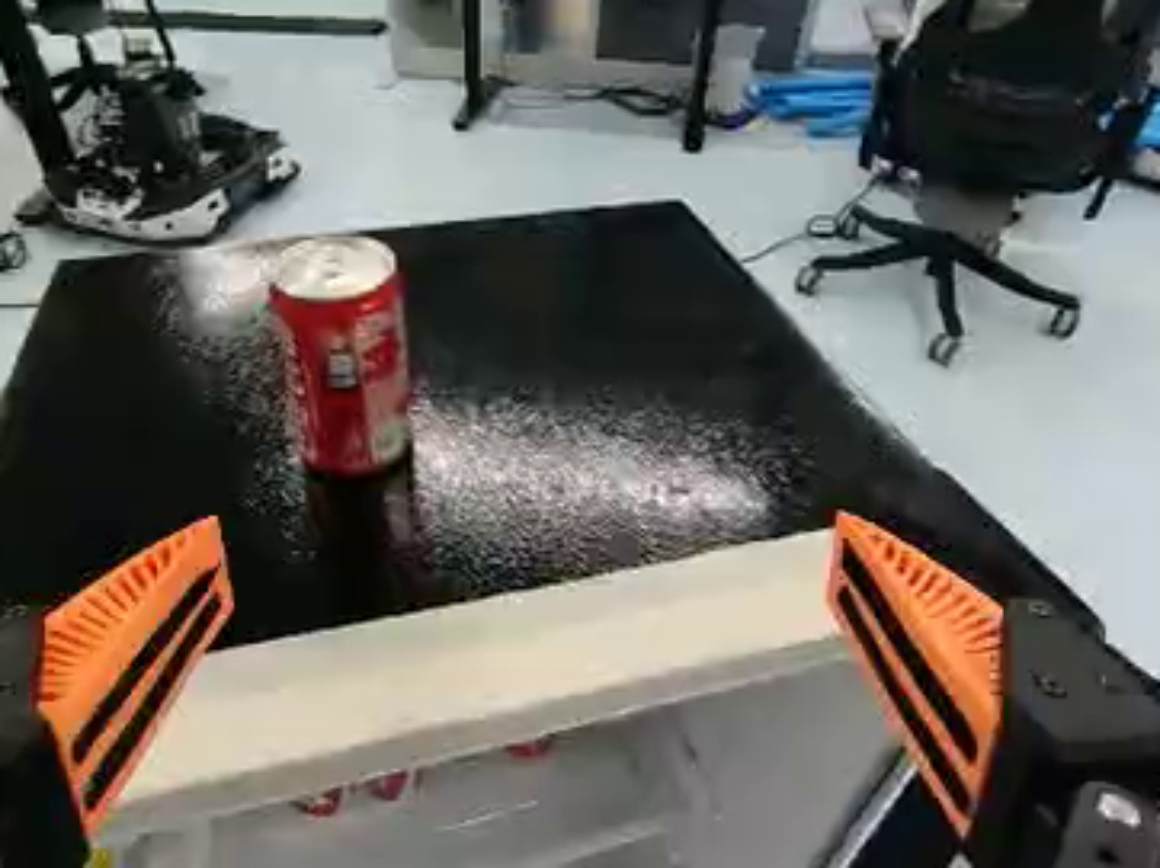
Along its longest axis, the red can located at (338, 296) measures 112 mm.
The estimated width of the red can located at (338, 296) is 52 mm.
